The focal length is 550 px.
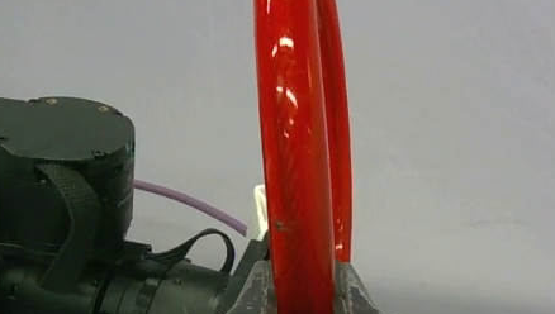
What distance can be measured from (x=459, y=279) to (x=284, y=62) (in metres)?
0.649

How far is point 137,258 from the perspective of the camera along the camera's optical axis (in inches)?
10.29

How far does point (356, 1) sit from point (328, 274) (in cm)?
44.7

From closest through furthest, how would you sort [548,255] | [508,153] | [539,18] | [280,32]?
[280,32], [539,18], [508,153], [548,255]

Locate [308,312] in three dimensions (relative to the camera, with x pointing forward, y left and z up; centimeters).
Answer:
(10.1, -0.6, -2.9)

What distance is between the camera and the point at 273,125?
10.2 cm

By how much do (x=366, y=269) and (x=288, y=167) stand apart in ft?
1.958

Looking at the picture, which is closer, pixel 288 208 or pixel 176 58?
pixel 288 208

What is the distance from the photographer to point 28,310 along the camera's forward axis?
252 millimetres

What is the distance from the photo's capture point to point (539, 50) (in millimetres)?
536

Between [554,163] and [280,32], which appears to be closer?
[280,32]

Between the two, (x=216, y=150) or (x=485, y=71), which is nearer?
(x=485, y=71)

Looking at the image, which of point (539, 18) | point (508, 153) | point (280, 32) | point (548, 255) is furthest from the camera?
point (548, 255)

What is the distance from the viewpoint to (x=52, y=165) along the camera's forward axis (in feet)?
0.704

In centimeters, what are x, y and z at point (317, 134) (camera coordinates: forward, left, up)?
(10.3, -0.8, 0.4)

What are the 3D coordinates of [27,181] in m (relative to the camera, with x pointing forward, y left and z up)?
(0.219, 0.097, -0.010)

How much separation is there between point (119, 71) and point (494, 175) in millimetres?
415

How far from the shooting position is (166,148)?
23.47 inches

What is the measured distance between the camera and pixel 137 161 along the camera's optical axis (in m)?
0.605

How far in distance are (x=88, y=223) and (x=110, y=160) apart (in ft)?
0.091

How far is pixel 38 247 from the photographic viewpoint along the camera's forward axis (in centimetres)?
23.7

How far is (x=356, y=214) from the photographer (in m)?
0.633

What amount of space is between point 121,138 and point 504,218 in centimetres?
52.9
